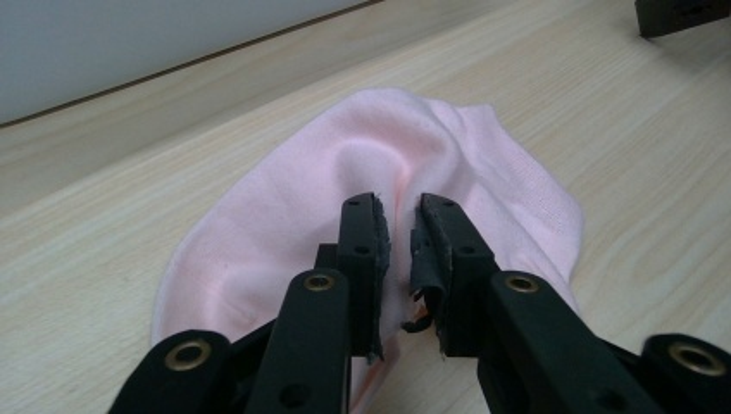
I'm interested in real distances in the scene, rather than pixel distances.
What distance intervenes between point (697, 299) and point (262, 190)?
6.64 inches

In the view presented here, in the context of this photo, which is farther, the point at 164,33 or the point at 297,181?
the point at 164,33

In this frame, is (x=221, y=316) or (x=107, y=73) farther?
(x=107, y=73)

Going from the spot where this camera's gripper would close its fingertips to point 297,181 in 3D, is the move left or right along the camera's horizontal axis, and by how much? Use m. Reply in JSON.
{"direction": "left", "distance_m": 0.034}

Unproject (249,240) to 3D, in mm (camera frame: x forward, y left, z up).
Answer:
(123, 38, -11)

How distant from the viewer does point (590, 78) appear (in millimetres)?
206

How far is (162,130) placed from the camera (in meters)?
0.164

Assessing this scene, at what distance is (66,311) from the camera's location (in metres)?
0.122

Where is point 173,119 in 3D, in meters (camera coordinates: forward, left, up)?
(0.167, 0.086, 0.039)

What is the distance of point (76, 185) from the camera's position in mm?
146

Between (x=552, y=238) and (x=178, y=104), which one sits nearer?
(x=552, y=238)

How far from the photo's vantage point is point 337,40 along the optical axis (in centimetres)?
20.4

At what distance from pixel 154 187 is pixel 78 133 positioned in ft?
0.152

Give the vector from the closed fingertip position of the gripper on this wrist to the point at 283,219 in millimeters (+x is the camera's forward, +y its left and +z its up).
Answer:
(13, 37, 3)

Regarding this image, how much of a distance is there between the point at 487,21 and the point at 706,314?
0.183 metres

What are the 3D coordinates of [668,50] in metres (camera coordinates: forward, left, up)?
(0.226, -0.184, 0.095)

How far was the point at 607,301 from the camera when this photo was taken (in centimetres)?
13.9

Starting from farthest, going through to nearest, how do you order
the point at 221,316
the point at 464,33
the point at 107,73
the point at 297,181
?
1. the point at 464,33
2. the point at 107,73
3. the point at 297,181
4. the point at 221,316

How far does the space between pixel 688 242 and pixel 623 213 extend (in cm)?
2.8

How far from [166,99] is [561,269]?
0.599 ft

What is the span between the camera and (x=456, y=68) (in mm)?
201

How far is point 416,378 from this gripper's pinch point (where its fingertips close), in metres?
0.049

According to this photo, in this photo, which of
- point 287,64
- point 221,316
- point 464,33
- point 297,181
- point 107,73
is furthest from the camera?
point 464,33

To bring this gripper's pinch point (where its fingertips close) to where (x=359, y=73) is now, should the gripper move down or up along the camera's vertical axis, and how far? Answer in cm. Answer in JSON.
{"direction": "up", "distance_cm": 7.6}

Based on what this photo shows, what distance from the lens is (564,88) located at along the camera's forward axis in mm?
199

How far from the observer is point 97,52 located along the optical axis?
153 mm

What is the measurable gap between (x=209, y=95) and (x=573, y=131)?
17.7cm
